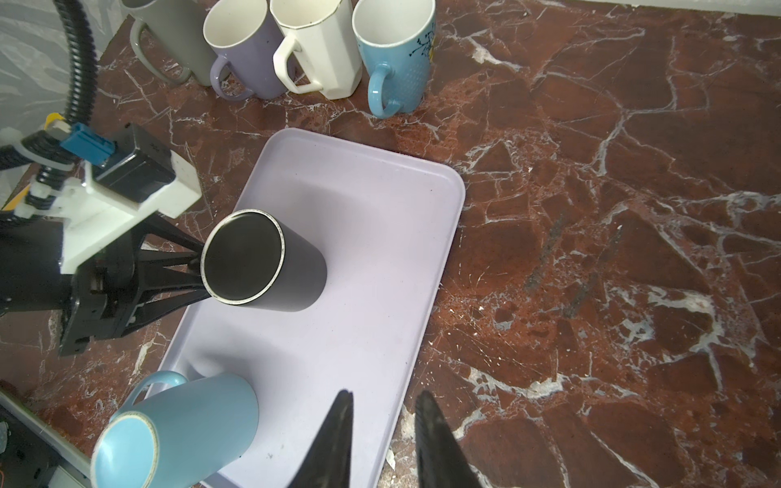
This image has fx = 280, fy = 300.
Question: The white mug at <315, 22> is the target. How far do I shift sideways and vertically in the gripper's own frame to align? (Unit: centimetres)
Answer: left by 6.0 cm; up by 15.0 cm

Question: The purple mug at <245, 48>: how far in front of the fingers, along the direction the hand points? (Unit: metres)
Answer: around 0.336 m

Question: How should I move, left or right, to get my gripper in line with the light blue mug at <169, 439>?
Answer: left

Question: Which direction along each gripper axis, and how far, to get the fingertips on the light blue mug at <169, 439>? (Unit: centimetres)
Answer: left by 15.7 cm; down by 12.7 cm; forward by 6.3 cm

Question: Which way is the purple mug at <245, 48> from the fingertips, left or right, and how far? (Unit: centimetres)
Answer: left by 15.7 cm

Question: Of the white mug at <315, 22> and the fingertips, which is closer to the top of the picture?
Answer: the white mug at <315, 22>

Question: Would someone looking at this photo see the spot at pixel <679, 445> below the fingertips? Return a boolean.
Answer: true

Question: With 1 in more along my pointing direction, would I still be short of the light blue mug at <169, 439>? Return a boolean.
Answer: true

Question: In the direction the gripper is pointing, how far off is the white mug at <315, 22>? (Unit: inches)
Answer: around 10.9 in

